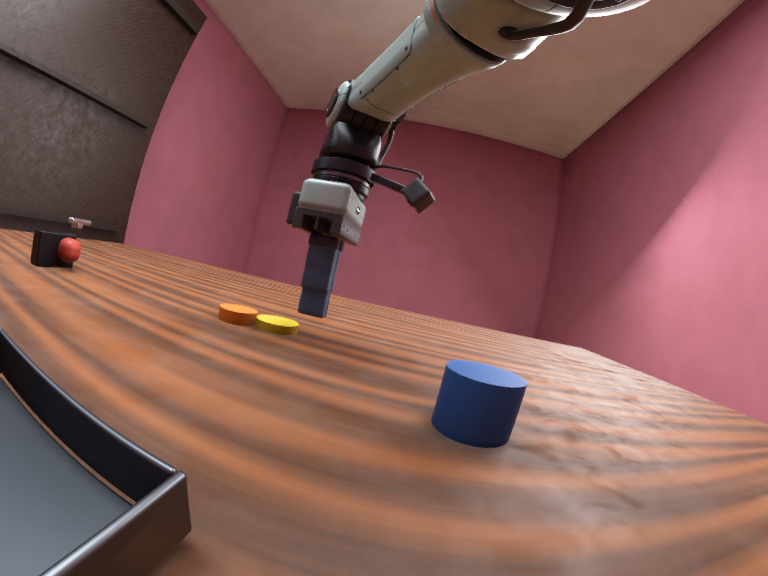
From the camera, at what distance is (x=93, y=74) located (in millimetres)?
994

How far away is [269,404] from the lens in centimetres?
16.3

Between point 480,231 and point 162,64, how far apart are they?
3.660m

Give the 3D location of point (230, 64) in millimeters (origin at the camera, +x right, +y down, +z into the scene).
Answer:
(-1572, -2289, 2519)

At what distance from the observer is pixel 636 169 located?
2.010m

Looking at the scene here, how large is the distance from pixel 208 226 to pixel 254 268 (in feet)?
3.550

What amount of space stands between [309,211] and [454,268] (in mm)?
3685

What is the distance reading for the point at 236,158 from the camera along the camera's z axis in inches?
128.09

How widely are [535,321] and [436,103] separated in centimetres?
289.5

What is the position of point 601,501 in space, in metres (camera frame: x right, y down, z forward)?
(0.104, 0.102, 0.107)

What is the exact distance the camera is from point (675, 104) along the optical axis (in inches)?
55.60

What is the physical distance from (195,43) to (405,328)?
310.6 centimetres

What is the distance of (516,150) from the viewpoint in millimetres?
3754

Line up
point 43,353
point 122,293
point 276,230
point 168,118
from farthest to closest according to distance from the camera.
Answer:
point 276,230
point 168,118
point 122,293
point 43,353

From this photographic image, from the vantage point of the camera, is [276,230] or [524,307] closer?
[524,307]

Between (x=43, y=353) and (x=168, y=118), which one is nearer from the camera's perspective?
(x=43, y=353)

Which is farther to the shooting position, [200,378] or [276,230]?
[276,230]

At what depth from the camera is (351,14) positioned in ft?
6.615

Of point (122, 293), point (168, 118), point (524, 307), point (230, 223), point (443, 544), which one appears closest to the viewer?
point (443, 544)

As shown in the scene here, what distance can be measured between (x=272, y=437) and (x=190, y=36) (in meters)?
2.751

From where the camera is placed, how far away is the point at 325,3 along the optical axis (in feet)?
6.214

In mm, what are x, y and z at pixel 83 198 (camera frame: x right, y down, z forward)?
(-1733, -516, 1254)

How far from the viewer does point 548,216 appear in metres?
3.733
